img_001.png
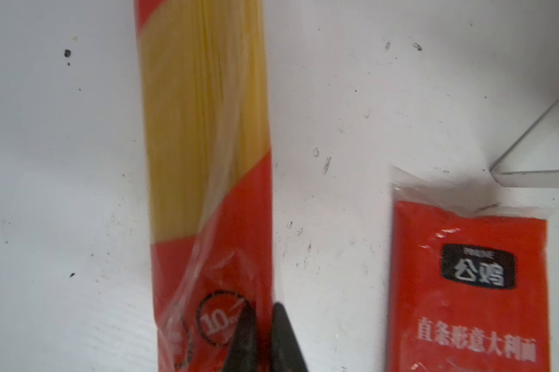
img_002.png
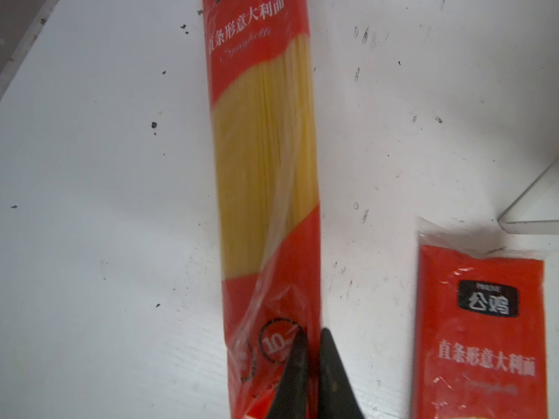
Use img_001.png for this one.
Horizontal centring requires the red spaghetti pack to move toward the left.
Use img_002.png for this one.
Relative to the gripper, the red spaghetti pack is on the right.
